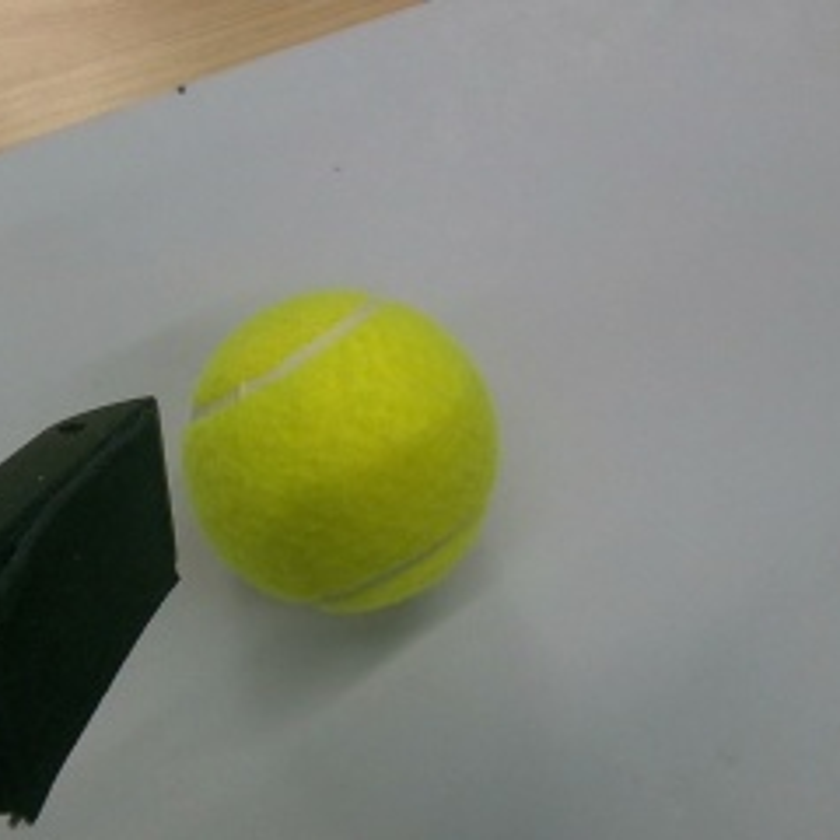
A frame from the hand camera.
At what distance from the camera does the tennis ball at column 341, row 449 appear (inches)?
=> ~5.2 in
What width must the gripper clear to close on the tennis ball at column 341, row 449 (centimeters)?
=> ~5.9 cm
